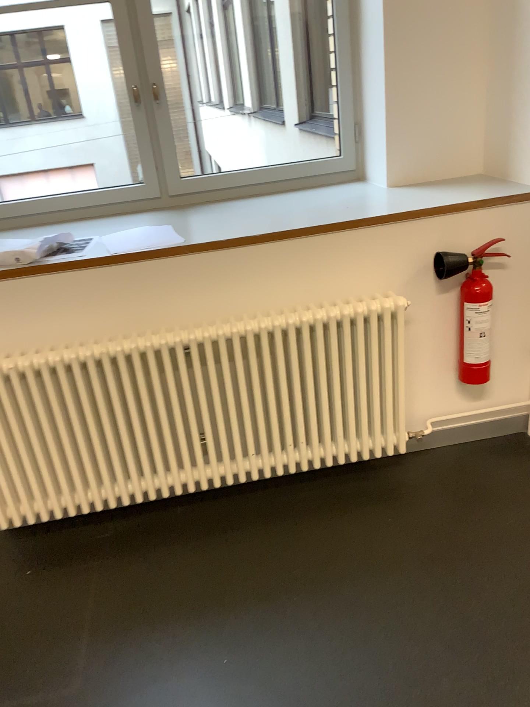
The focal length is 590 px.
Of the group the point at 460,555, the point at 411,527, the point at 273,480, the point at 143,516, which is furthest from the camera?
the point at 273,480

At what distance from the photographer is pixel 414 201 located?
2121 mm

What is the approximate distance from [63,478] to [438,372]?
142 centimetres

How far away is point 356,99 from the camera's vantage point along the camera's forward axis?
2.51 metres

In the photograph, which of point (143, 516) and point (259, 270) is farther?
point (143, 516)

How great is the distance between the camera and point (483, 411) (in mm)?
2328

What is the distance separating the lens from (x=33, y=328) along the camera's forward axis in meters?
1.94

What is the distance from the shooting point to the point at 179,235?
2.03 m

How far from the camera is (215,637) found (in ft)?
5.43

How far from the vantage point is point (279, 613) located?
171cm

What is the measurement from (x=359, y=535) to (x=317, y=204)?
1.24 m

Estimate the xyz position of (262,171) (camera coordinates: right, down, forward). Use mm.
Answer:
(-7, -787, 2641)

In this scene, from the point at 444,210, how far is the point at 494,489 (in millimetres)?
1000

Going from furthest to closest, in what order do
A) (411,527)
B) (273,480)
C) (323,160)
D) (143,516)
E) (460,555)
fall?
1. (323,160)
2. (273,480)
3. (143,516)
4. (411,527)
5. (460,555)

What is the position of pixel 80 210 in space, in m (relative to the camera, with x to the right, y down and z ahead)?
(-0.80, -0.59, 2.54)

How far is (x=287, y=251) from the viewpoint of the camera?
6.43ft

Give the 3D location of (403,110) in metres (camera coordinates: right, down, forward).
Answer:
(0.55, -0.92, 2.29)

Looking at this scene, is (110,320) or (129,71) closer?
(110,320)

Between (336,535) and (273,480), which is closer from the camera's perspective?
(336,535)

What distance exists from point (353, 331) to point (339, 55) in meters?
1.28

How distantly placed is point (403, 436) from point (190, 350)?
2.81 ft

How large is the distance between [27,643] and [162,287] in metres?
1.14

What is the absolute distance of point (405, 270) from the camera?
81.2 inches
